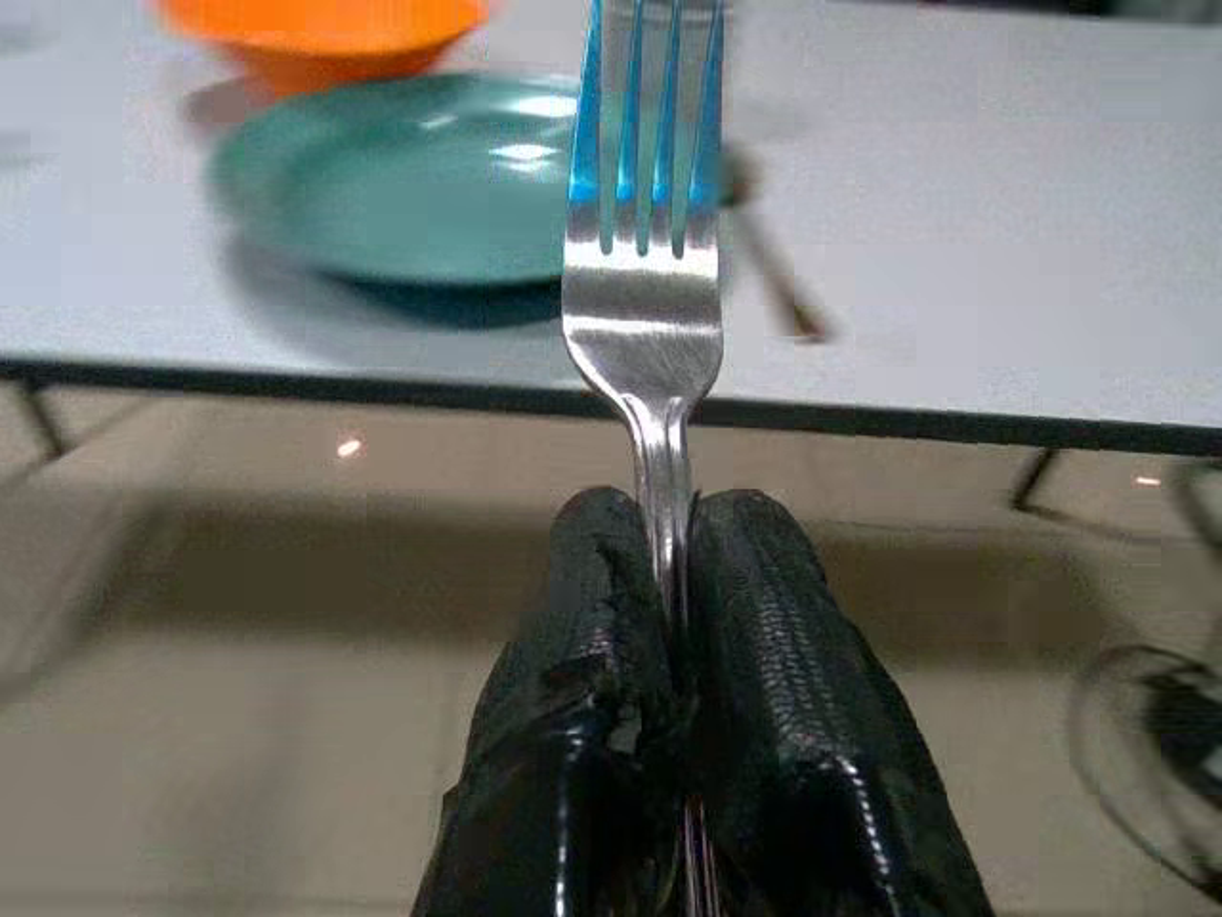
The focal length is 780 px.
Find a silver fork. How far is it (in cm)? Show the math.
Location: (638, 295)
Endpoints: (567, 344), (720, 345)
Apparent span = √((720 - 567)² + (345 - 344)²) = 153 px
True span ≈ 2.4 cm
Distance from the camera = focal length × true span / apparent span = 780 × 2.4 / 153 = 12.2 cm
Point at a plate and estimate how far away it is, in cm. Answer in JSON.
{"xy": [426, 180], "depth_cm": 38.0}
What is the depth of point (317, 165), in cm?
36.6
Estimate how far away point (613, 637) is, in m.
0.064
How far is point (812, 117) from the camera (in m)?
0.497
